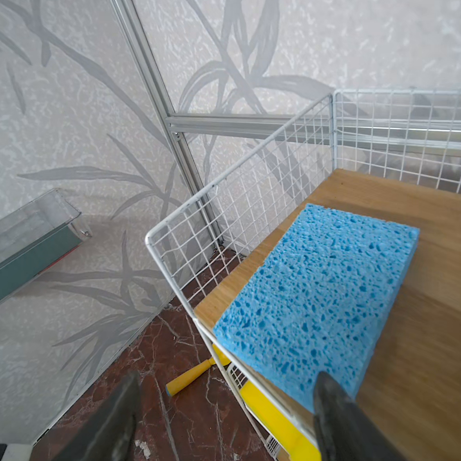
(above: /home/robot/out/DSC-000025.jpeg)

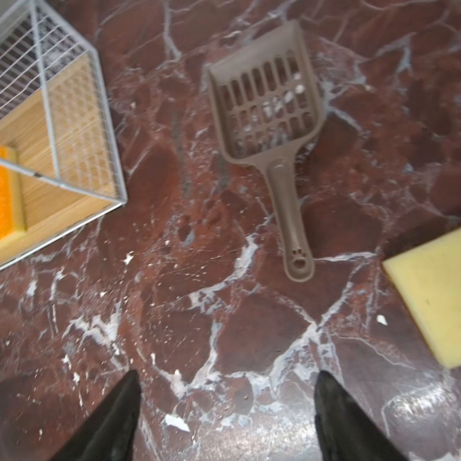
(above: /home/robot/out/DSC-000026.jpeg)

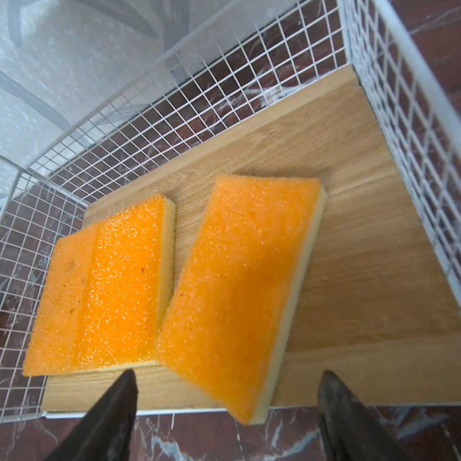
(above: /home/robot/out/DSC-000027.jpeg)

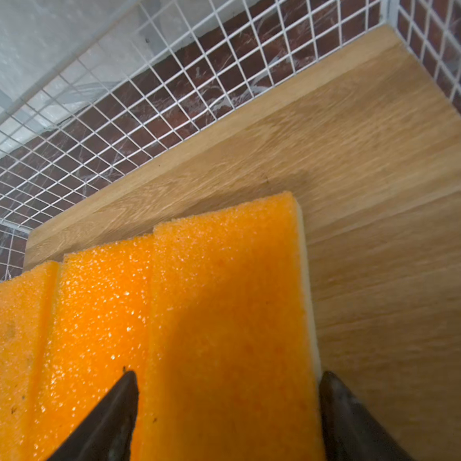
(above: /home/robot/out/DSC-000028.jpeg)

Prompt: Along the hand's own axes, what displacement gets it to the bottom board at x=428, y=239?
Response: right by 8 centimetres, up by 4 centimetres, forward by 2 centimetres

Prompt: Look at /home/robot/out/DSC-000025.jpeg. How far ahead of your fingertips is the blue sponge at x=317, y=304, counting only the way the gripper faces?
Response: 5 centimetres

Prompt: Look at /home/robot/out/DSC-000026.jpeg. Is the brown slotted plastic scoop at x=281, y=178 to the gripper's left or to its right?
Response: right

